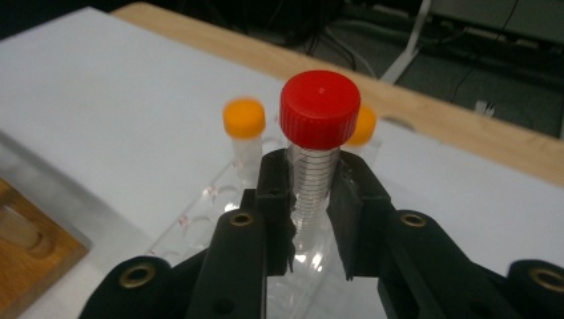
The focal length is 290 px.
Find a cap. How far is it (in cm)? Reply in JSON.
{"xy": [319, 97], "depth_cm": 6.3}
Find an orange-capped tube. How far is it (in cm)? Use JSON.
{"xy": [244, 110], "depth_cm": 14.2}
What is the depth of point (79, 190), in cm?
25.7
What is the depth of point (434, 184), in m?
0.265
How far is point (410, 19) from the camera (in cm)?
187.7
